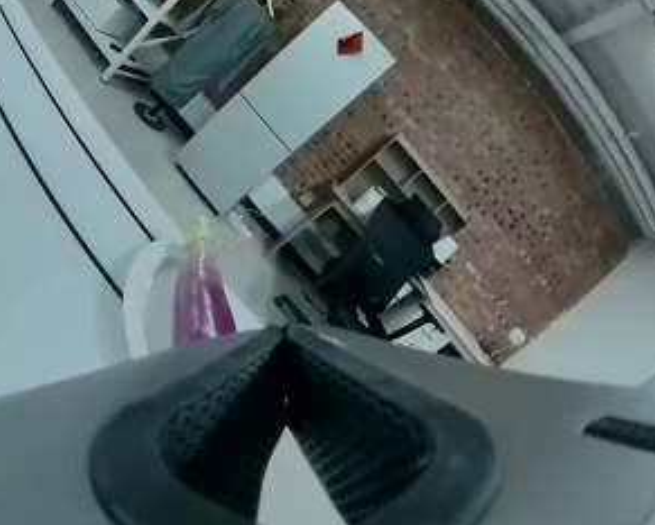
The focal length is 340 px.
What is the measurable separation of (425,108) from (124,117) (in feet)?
6.912

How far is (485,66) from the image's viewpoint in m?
2.195

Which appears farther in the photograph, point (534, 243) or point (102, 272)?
point (534, 243)

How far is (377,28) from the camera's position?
208.6 cm

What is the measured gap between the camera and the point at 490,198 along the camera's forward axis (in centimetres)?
254.8

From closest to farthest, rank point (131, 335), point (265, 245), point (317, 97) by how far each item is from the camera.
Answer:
point (131, 335)
point (317, 97)
point (265, 245)

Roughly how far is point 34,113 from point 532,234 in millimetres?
3135

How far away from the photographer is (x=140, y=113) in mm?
1910

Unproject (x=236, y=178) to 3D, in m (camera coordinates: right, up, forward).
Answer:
(-0.547, 0.497, 1.951)

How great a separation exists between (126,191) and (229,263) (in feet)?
5.281

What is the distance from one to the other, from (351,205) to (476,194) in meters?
1.060

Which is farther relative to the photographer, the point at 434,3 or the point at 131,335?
the point at 434,3

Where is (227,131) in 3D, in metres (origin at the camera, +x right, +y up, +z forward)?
(-0.594, 0.772, 1.851)

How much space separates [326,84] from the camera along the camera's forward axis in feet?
5.677

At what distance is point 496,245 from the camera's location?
8.809 ft

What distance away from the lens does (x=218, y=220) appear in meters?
2.024

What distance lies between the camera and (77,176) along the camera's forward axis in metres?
0.244

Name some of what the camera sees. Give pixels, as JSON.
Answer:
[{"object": "eggplant", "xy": [205, 301]}]
